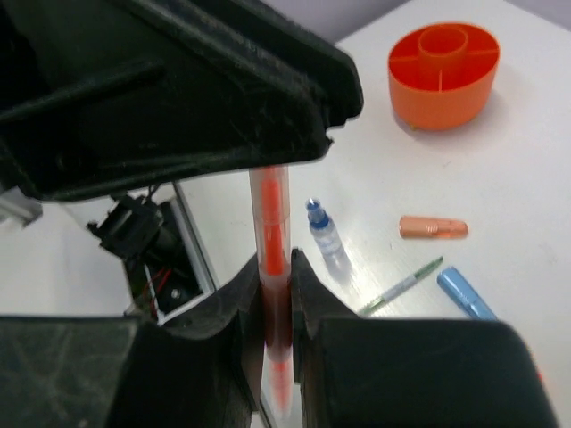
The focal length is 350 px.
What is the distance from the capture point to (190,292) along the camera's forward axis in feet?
1.701

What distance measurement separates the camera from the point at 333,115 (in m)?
0.076

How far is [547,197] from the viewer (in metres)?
0.448

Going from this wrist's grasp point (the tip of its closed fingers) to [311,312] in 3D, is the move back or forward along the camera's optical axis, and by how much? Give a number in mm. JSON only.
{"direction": "back", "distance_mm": 69}

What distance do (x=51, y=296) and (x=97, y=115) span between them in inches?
25.68

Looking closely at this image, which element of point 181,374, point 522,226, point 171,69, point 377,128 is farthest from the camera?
point 377,128

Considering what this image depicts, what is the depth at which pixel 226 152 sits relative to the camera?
76 mm

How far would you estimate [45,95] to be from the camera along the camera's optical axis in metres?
0.085

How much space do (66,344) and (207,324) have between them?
41 mm

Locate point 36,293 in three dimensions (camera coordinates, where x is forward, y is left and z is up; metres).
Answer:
(0.607, 0.451, -0.145)

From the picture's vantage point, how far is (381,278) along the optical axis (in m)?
0.457

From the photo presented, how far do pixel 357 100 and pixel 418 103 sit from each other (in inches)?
18.23

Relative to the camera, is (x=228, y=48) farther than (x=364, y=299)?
No

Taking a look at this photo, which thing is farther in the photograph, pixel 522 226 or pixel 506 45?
pixel 506 45

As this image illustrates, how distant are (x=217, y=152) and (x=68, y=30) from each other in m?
0.041

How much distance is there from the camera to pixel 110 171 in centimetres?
9.3

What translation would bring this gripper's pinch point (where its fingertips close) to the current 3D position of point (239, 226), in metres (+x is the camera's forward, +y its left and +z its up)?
(0.412, 0.080, -0.006)

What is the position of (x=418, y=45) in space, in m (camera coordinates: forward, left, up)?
(0.479, -0.173, 0.228)

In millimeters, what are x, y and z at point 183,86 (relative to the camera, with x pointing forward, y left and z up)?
(71, 22, 25)

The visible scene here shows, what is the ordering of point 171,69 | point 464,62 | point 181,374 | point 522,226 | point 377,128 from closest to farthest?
point 181,374 < point 171,69 < point 522,226 < point 464,62 < point 377,128

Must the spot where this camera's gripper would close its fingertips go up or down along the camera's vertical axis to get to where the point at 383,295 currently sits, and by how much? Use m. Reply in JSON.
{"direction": "down", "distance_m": 0.088}

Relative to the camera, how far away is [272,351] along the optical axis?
12.1cm

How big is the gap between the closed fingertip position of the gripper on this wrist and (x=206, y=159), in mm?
78

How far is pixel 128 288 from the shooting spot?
1.836ft

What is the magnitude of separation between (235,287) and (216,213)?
502 millimetres

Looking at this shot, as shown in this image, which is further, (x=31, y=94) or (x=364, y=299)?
(x=364, y=299)

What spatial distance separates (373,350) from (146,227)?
0.477 metres
